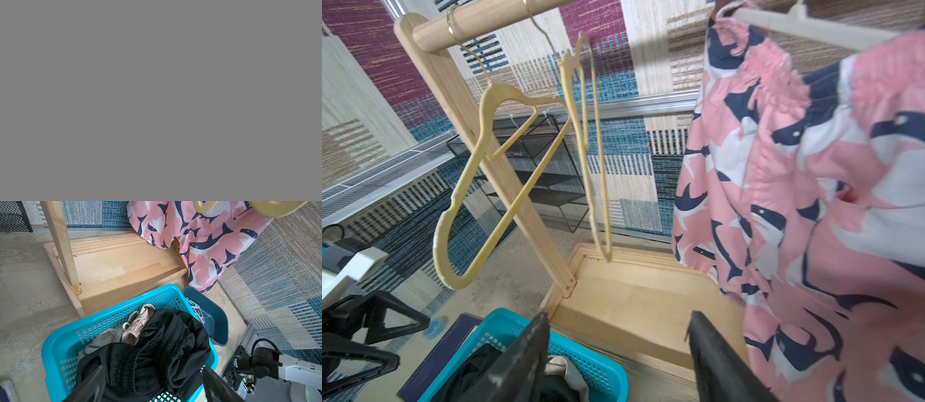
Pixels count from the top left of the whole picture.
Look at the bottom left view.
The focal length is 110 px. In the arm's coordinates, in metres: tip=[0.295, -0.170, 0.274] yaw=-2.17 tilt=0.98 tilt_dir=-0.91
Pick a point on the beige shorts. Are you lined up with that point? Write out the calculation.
Beige shorts: at (137, 322)
Spot straight below the gripper: (124, 358)
Gap right in the picture ≈ 0.024 m
Gap up in the picture ≈ 0.071 m
Picture right, in the arm's axes = (cos(yaw), sin(yaw)) = (cos(-2.17), sin(-2.17)) = (-0.564, -0.826)
Picture up, in the arm's axes = (-sin(yaw), cos(yaw)) = (0.826, -0.564)
Move = gap right × picture right + gap up × picture up = 0.024 × (-0.564, -0.826) + 0.071 × (0.826, -0.564) = (0.045, -0.060) m
New position = tip + move = (0.295, -0.170) + (0.045, -0.060) = (0.340, -0.230) m
Distance to move = √(0.045² + (-0.060)²) = 0.075 m
Lined up (within 0.02 m)? 0.075 ≥ 0.02, so no
